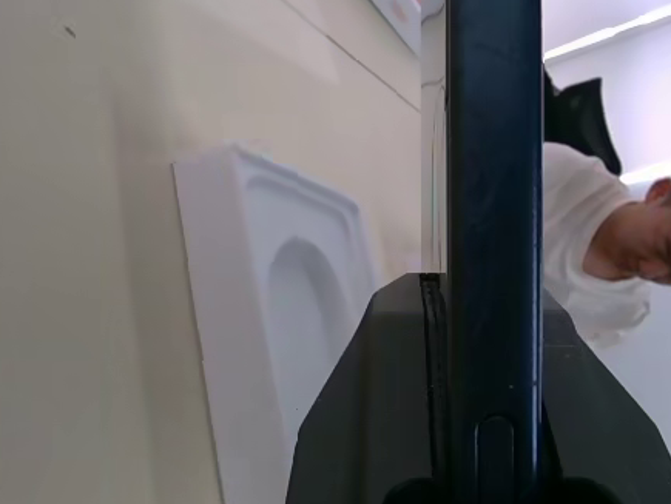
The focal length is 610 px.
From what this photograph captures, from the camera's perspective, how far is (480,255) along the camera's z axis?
60 millimetres

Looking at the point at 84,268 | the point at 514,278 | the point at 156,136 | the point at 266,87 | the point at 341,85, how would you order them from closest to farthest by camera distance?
the point at 514,278 → the point at 84,268 → the point at 156,136 → the point at 266,87 → the point at 341,85

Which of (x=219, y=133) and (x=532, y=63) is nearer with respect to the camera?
(x=532, y=63)

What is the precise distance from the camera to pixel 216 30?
0.240 metres

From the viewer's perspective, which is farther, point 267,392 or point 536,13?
point 267,392

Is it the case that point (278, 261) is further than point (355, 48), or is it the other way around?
point (355, 48)

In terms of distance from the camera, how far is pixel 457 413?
0.196 ft

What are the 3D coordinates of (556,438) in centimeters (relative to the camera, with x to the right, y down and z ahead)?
(2.3, 1.9, 6.2)

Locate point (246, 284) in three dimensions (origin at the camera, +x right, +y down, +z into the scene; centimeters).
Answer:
(-2.6, 0.9, 18.5)

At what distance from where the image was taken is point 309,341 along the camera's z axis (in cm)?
22.9

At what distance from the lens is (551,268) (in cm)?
105.8

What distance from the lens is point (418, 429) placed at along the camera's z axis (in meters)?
0.065

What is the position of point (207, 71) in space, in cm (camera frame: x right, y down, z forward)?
(-4.6, -6.6, 22.5)

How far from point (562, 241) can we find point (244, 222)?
949mm

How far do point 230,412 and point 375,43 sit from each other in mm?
339

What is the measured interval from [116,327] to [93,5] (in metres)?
0.095

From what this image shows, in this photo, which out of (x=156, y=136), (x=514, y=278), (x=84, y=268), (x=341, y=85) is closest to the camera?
(x=514, y=278)

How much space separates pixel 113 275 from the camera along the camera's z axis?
0.156 m

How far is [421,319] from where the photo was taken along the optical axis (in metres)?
0.076

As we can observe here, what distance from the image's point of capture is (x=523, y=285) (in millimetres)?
59

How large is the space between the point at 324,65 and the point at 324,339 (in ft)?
0.555

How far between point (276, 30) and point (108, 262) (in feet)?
0.581
